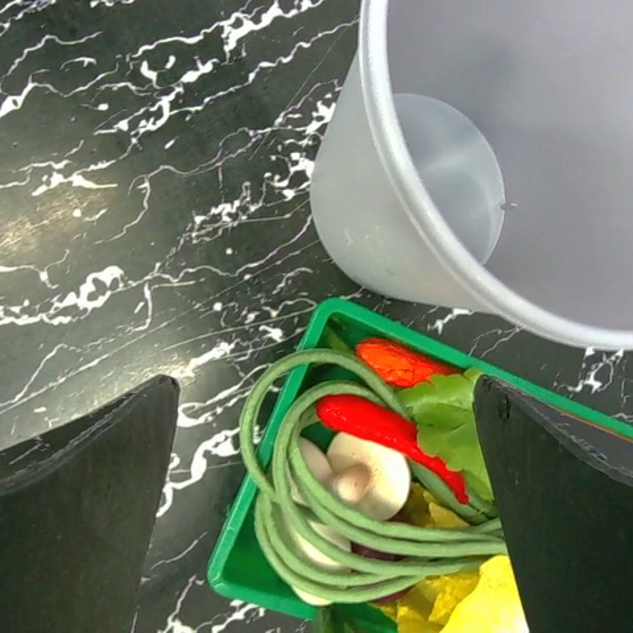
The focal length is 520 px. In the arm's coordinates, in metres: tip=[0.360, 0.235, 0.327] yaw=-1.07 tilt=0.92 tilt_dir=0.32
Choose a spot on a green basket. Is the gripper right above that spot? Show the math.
Green basket: pixel (241, 574)
Spot straight below the gripper: (249, 353)
Offset right in the image ≈ -0.010 m
Offset up in the image ≈ -0.176 m
Image right, in the arm's axes = (cos(yaw), sin(yaw)) = (cos(-1.07), sin(-1.07)) = (0.480, -0.877)
Image up, in the arm's axes = (-sin(yaw), cos(yaw)) = (0.877, 0.480)
Move = offset right · image right + offset up · image up = -0.010 · (0.480, -0.877) + (-0.176) · (0.877, 0.480) = (-0.159, -0.076) m
New position = tip + move = (0.360, 0.235) + (-0.159, -0.076) = (0.201, 0.159) m
Distance to move = √((-0.159)² + (-0.076)²) = 0.176 m
Lined up (within 0.02 m)? 0.176 ≥ 0.02, so no
